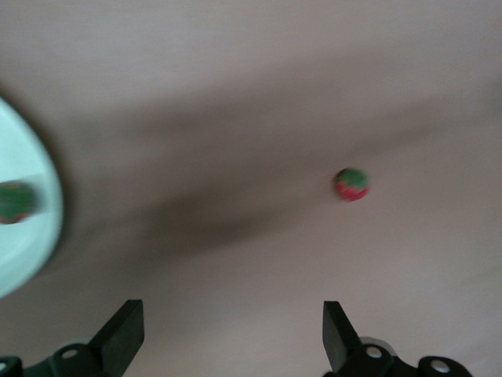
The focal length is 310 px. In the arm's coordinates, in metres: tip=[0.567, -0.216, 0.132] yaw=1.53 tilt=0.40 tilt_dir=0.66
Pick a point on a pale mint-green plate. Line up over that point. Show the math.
Pale mint-green plate: at (28, 241)
Spot straight below the gripper: (204, 205)
Gap right in the image ≈ -0.143 m
Gap up in the image ≈ -0.005 m
Image right, in the arm's axes = (cos(yaw), sin(yaw)) = (cos(1.53), sin(1.53)) = (0.041, 0.999)
Image up, in the arm's axes = (-sin(yaw), cos(yaw)) = (-0.999, 0.041)
Move = gap right × image right + gap up × image up = -0.143 × (0.041, 0.999) + (-0.005) × (-0.999, 0.041) = (-0.001, -0.143) m
Target = tip + move = (0.567, -0.216) + (-0.001, -0.143) = (0.566, -0.359) m
Length of the move = √((-0.001)² + (-0.143)²) = 0.143 m
Lined up before moving (within 0.02 m)? 0.143 ≥ 0.02, so no
